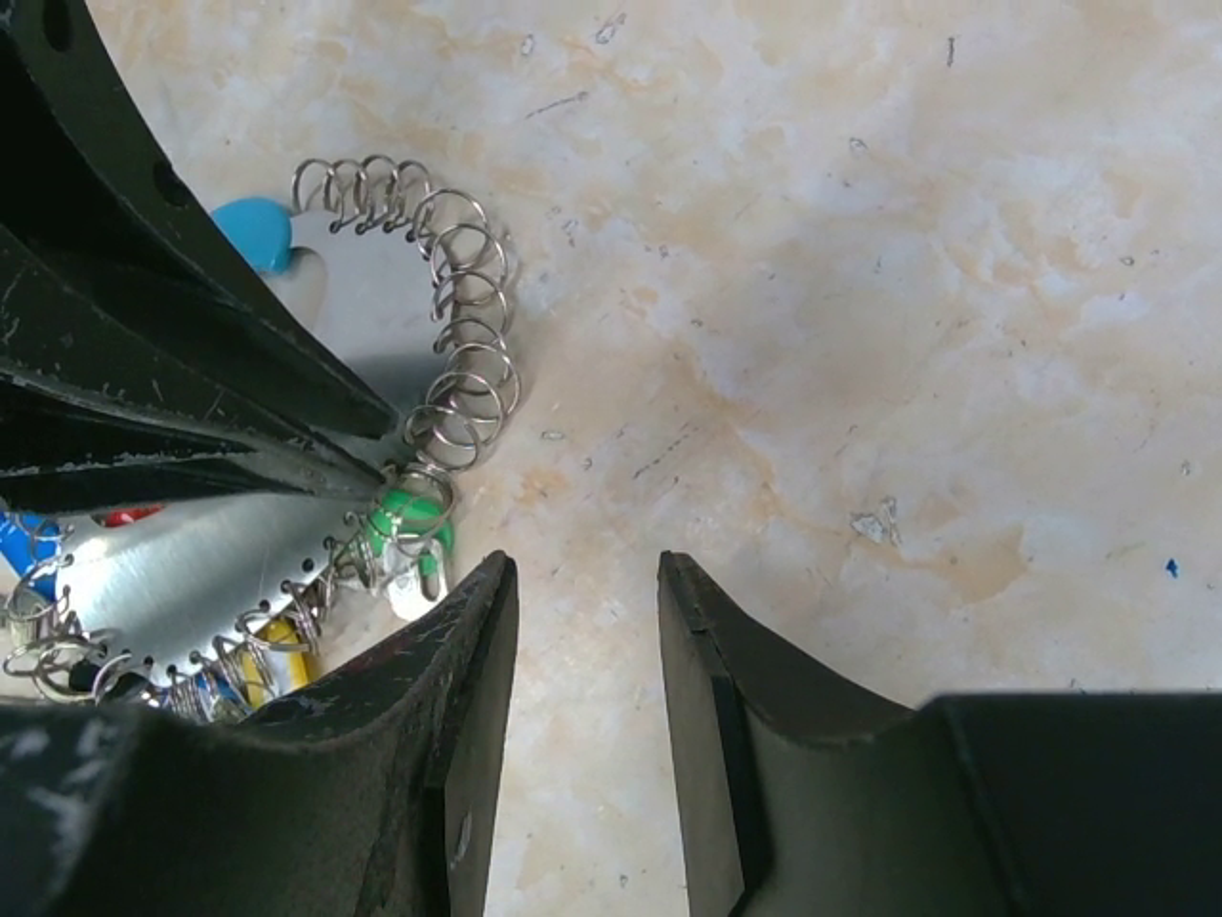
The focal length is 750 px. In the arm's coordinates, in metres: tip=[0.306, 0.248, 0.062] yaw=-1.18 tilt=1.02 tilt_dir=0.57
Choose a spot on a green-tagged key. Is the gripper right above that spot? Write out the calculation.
Green-tagged key: pixel (413, 514)
Where the gripper would land: (648, 563)
Gap right in the image ≈ -0.070 m
Gap up in the image ≈ 0.014 m
Image right, in the arm's axes = (cos(yaw), sin(yaw)) = (cos(-1.18), sin(-1.18)) = (0.381, -0.925)
Image up, in the arm's axes = (-sin(yaw), cos(yaw)) = (0.925, 0.381)
Move = gap right × image right + gap up × image up = -0.070 × (0.381, -0.925) + 0.014 × (0.925, 0.381) = (-0.014, 0.070) m
Target = tip + move = (0.306, 0.248) + (-0.014, 0.070) = (0.292, 0.318) m
Length of the move = √((-0.014)² + 0.070²) = 0.071 m
Lined up (within 0.02 m)? 0.071 ≥ 0.02, so no
